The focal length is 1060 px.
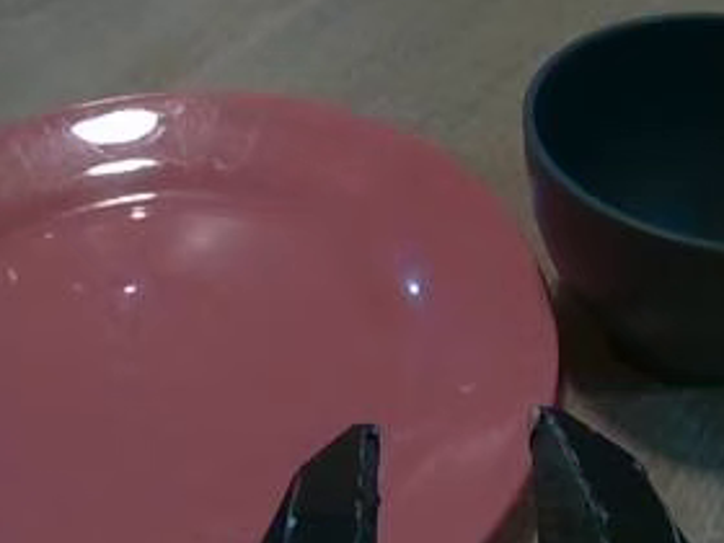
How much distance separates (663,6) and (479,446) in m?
0.257

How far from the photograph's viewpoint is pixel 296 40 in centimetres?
41.5

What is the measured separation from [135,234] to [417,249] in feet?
0.279

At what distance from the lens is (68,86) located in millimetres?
394

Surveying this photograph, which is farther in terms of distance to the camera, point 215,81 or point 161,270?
point 215,81

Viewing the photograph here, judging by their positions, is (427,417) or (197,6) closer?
(427,417)

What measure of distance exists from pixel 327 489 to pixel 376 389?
0.575ft

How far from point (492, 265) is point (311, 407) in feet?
0.207

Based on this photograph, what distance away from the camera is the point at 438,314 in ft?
0.913

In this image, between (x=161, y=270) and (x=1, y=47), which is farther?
(x=1, y=47)

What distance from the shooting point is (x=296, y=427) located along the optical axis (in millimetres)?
257

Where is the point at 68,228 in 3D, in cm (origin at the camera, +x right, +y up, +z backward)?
(-8.8, 1.3, -31.8)

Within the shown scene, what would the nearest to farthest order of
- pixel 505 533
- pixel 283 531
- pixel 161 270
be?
pixel 283 531 < pixel 505 533 < pixel 161 270

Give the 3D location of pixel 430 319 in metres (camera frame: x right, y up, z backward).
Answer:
(0.018, -0.013, -0.278)

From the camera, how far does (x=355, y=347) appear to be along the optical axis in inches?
10.88

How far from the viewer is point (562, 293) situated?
297 mm

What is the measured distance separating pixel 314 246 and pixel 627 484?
0.734 ft

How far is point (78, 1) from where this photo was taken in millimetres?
449

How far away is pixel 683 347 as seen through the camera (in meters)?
0.252

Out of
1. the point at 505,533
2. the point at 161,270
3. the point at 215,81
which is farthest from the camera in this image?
the point at 215,81

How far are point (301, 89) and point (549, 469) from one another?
0.306 metres

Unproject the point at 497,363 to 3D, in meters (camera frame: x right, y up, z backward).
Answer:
(0.034, -0.023, -0.261)

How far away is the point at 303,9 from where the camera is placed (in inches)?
17.16
